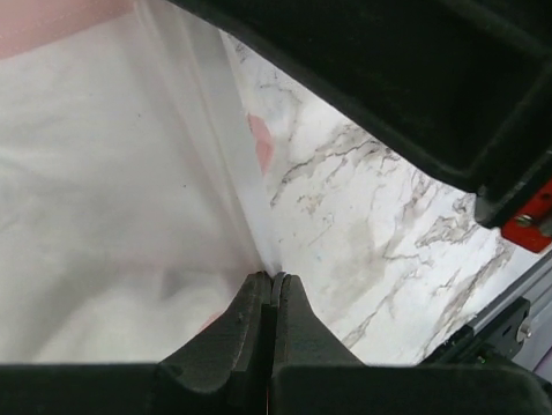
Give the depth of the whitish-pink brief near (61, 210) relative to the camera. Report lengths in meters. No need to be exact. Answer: 0.15 m.
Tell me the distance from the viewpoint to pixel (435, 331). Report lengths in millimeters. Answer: 347 mm.
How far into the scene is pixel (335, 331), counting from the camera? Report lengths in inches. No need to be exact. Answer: 10 in.
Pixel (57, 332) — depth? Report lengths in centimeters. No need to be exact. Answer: 16 cm.
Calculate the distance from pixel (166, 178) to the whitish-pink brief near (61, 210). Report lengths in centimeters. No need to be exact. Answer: 4 cm.
